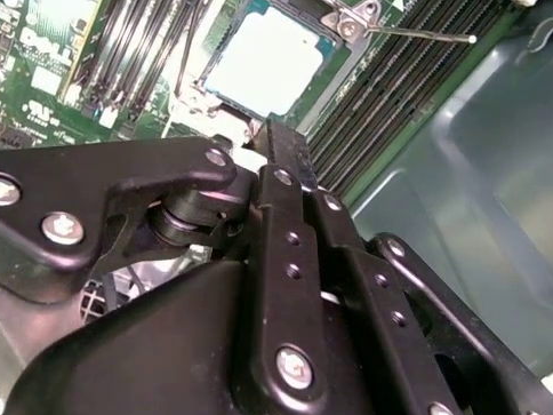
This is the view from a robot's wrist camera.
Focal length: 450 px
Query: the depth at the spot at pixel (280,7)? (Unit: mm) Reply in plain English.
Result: The distance from the camera to the spot at pixel (280,7) is 206 millimetres.
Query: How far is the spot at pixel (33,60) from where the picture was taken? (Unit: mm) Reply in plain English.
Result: The distance from the camera to the spot at pixel (33,60) is 220 millimetres.
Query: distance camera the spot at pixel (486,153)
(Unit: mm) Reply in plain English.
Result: From where the picture was taken, the spot at pixel (486,153) is about 207 millimetres away.
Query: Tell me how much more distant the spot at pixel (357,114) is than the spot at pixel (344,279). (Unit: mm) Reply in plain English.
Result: The depth gap between the spot at pixel (344,279) and the farther spot at pixel (357,114) is 141 millimetres.
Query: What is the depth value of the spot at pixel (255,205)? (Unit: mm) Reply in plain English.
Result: Relative to the camera, the spot at pixel (255,205) sits at a depth of 109 millimetres.
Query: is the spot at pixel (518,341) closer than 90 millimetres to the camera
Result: no
